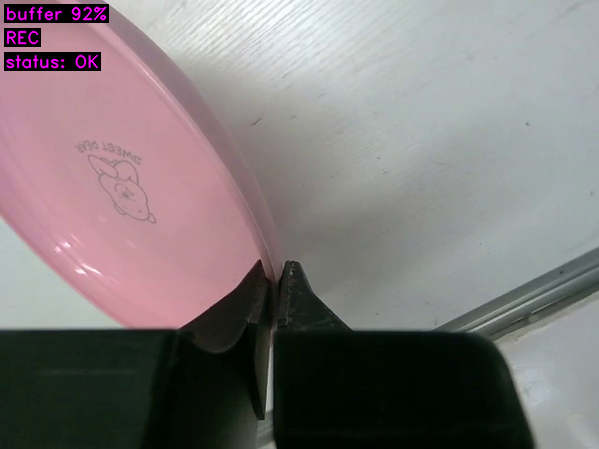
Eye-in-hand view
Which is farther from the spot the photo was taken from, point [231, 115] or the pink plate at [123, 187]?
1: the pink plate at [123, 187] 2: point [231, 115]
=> 2
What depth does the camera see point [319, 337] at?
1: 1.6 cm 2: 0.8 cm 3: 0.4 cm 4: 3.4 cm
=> 4
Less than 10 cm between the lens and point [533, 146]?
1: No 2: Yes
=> 1
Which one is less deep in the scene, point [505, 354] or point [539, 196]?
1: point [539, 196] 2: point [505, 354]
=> 1
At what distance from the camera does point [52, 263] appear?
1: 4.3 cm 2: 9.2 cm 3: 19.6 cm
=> 3
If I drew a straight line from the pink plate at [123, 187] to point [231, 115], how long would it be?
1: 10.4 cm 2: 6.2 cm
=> 1
